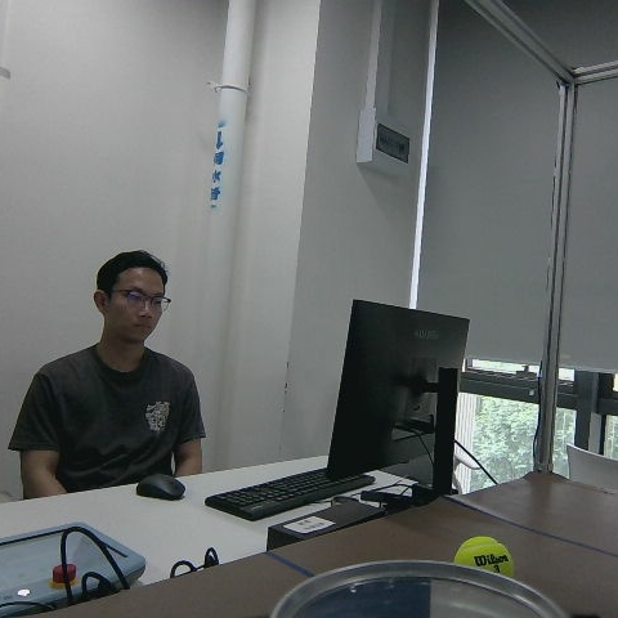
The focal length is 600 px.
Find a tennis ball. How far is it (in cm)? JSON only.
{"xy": [484, 552], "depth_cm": 67.9}
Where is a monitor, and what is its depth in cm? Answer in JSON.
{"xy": [395, 412], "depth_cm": 116.9}
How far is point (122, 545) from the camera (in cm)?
93.2
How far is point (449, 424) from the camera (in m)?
1.19
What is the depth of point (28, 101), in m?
2.16
